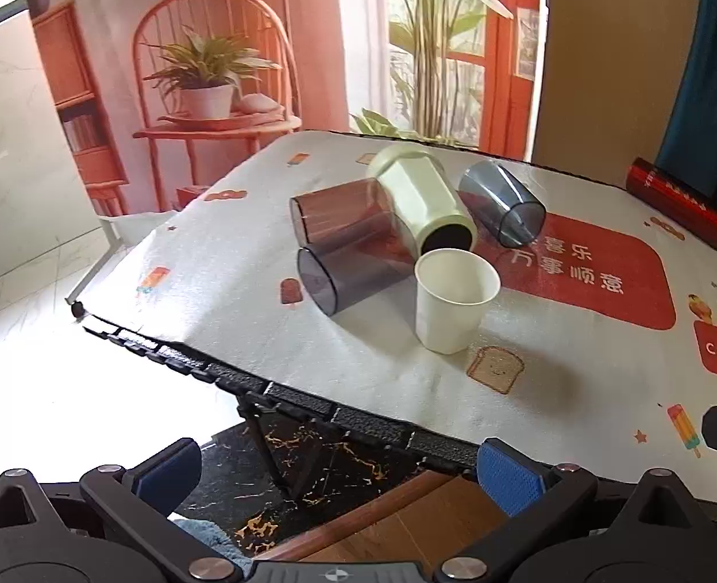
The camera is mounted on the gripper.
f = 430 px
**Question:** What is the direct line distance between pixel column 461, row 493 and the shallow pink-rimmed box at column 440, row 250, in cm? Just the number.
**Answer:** not found

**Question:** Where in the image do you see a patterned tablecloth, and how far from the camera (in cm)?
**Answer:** column 574, row 388, 31.9 cm

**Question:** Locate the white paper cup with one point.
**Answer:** column 454, row 307

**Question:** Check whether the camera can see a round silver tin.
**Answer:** no

